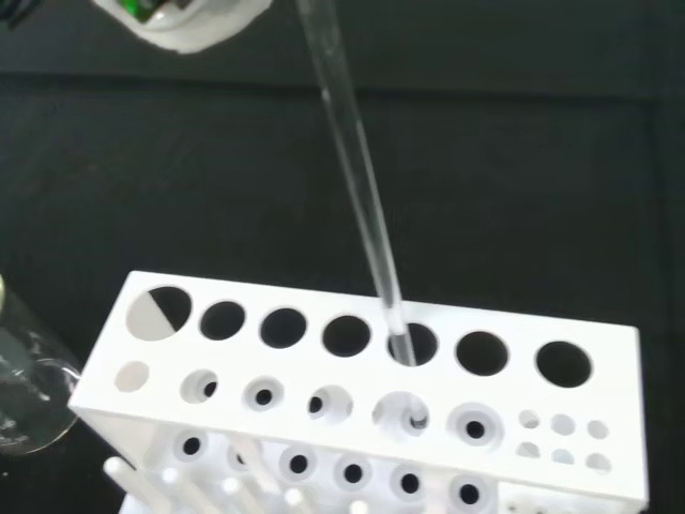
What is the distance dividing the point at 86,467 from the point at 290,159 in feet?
0.787

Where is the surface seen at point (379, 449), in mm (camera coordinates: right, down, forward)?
(13, 72, 247)

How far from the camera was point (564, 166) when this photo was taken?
43.3cm

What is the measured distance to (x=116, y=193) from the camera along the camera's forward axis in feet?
1.550

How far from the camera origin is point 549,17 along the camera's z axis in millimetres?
526

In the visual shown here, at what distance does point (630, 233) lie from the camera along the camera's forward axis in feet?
1.297

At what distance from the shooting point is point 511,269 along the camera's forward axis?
39.1 cm

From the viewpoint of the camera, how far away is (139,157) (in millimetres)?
491

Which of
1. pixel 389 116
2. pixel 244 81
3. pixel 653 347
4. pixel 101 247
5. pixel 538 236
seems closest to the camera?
pixel 653 347

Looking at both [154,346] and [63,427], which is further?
[63,427]

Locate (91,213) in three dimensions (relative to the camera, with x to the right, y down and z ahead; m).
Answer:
(-0.179, -0.031, 0.464)

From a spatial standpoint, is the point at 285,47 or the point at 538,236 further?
the point at 285,47

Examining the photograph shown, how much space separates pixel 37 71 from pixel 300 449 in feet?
1.402

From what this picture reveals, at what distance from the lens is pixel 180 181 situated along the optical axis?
0.471m

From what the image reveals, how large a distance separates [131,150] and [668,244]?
376 mm

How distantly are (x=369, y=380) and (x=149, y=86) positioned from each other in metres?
0.377

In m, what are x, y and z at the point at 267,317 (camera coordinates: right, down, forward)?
(-0.035, 0.027, 0.296)

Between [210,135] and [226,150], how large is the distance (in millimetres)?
23

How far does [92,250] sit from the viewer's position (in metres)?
0.443

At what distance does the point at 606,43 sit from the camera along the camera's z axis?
499 mm

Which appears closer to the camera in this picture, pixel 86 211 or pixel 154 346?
pixel 154 346

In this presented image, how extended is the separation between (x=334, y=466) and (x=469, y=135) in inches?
9.86

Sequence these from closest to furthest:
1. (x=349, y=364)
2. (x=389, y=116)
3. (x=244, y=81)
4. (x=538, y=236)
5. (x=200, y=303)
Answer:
(x=349, y=364) → (x=200, y=303) → (x=538, y=236) → (x=389, y=116) → (x=244, y=81)
